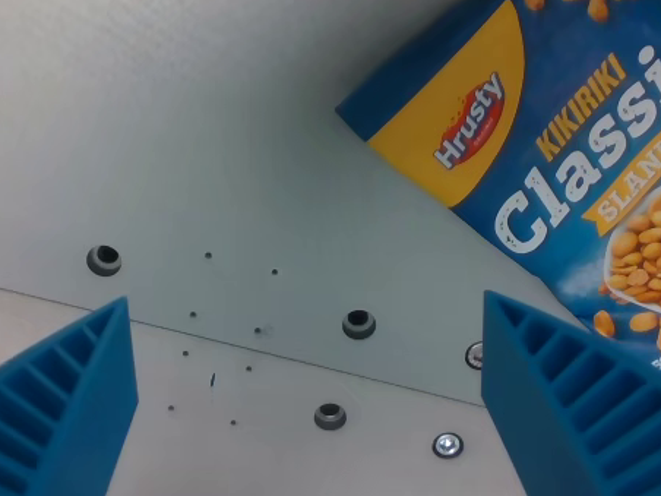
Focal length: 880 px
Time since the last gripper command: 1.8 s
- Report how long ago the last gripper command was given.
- 1.8 s
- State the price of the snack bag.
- Can't tell from the photo
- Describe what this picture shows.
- A blue and yellow Hrusty Kikiriki snack bag lies on a pale grey surface with holes and screws, with two blue ribbed gripper fingers at the lower edges.
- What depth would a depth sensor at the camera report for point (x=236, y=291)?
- I'd say 47.2 centimetres.
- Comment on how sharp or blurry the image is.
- Slightly soft, but mostly clear
